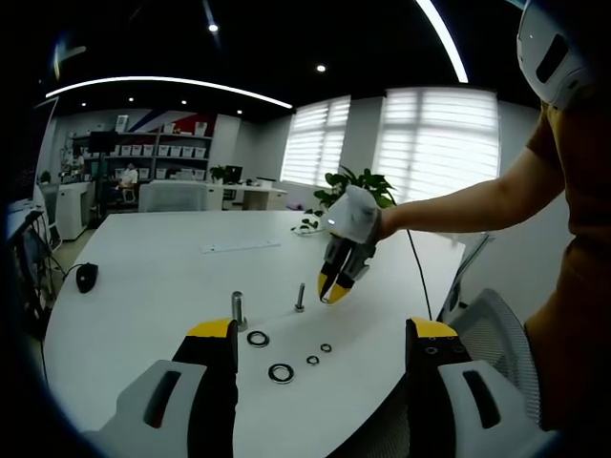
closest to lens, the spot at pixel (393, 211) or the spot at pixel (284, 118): the spot at pixel (393, 211)
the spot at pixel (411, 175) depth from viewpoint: 2.49 m
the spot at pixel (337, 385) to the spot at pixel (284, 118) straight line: 5.59 m
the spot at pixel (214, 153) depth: 4.75 m
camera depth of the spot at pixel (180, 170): 4.07 m
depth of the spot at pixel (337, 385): 0.22 m
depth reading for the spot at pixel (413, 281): 0.60 m
